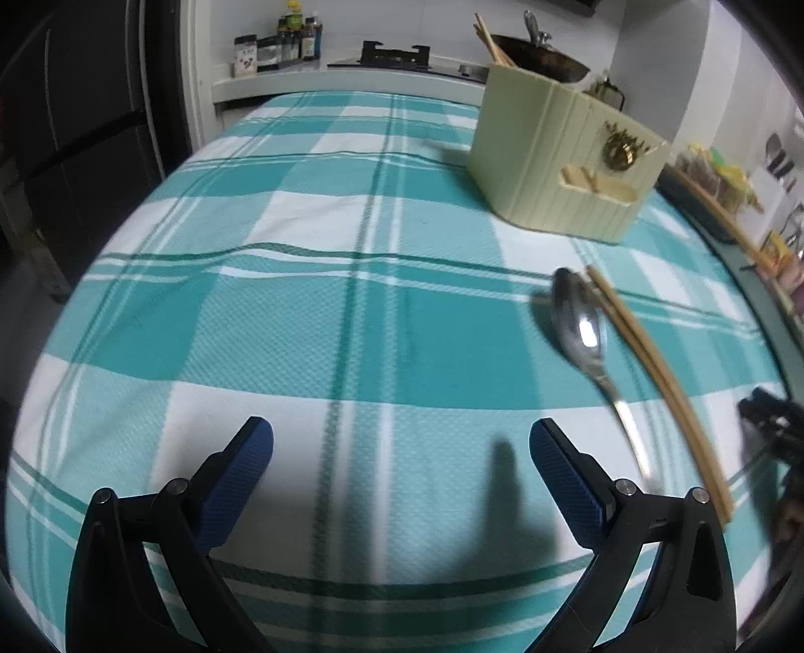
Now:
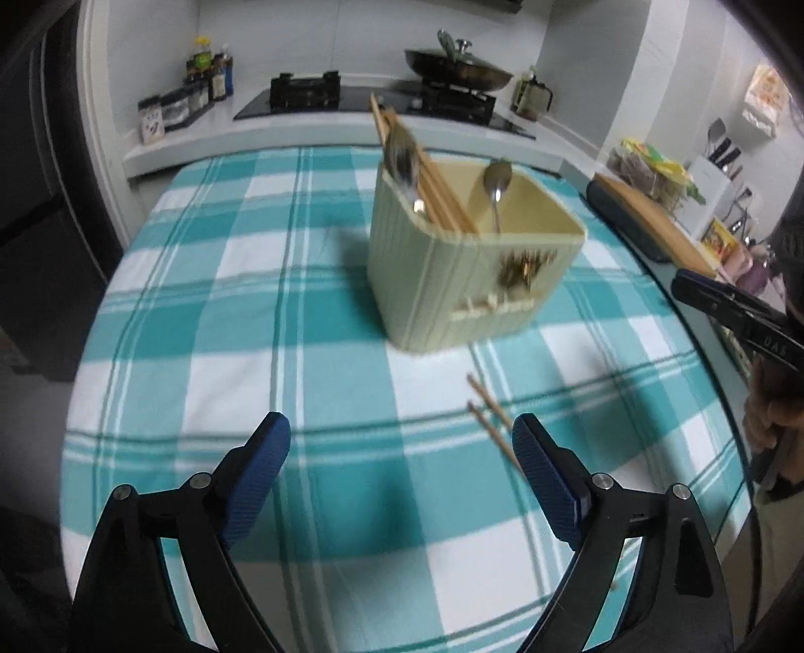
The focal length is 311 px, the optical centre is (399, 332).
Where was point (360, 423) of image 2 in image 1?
[463, 261]
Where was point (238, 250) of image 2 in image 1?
[335, 139]
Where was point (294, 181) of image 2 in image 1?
[389, 111]
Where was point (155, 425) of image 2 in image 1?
[210, 241]
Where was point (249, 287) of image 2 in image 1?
[347, 158]
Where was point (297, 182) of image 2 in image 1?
[392, 112]
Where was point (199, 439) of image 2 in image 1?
[262, 251]
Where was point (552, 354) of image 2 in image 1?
[643, 271]
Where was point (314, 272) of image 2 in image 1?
[415, 158]
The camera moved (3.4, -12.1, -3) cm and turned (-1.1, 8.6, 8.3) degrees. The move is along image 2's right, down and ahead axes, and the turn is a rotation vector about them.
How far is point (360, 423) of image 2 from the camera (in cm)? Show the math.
Same point in image 1: (463, 261)
Lens distortion: small
Corrected for the turn = (463, 261) rotated by (1.1, -8.6, -8.3) degrees = (405, 251)
Shift in y = 251 - 423 = -172 px
Pixels from centre = 251 - 332 = -81 px
Depth = (focal length * move down - pixels from centre * move ahead) / shift = (311 * (-12.1) - (-81) * (-3)) / (-172) = (-3763.1 - 243) / (-172) = -4006.1 / (-172) = 23.3 cm
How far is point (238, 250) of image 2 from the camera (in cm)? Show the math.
Same point in image 1: (335, 139)
Lens distortion: too large to triangulate
Depth ≈ 31.7 cm
